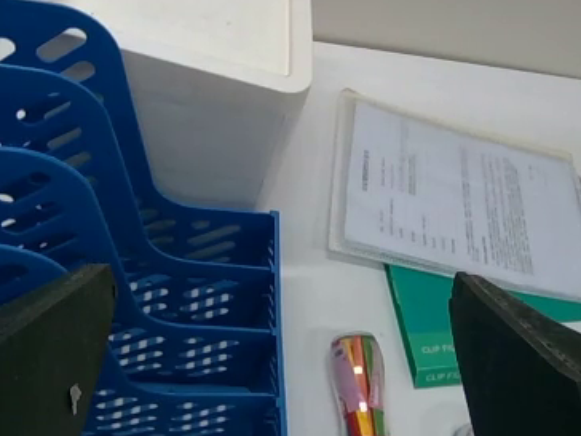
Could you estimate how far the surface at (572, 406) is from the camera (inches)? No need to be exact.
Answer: The surface at (572, 406) sits about 3 in away.
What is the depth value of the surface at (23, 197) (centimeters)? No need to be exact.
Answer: Estimated at 30 cm.
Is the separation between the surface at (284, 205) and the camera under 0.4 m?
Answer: No
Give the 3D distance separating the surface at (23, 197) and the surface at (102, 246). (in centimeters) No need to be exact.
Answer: roughly 5 cm
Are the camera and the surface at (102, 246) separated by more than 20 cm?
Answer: Yes
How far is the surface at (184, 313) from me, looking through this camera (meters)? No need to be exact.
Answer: That's 0.54 m.
